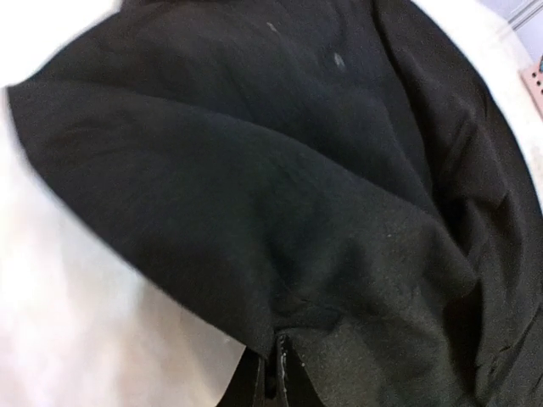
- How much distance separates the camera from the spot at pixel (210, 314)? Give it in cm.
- About 8.7 cm.
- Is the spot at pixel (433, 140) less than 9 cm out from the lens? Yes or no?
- No.
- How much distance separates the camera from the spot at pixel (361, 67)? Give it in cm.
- About 15.2 cm.
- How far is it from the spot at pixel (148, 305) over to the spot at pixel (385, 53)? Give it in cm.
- About 19.5 cm.
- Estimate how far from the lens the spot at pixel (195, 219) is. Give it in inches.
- About 3.8 in.
